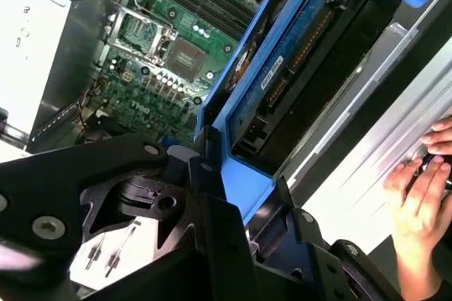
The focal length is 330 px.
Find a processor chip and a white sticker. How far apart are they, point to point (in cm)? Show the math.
Processor chip: pixel (187, 59), depth ~ 40.9 cm
White sticker: pixel (277, 65), depth ~ 13.7 cm
Gap across the image ~ 12.2 cm
Depth gap = 40.9 - 13.7 = 27.2 cm
Distance = sqrt(gap across the image**2 + depth gap**2) = sqrt(12.2**2 + 27.2**2) = 29.8 cm
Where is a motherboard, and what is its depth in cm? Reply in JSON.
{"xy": [176, 33], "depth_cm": 39.4}
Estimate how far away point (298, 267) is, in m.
0.103
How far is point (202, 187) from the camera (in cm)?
10.5
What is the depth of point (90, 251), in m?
0.578
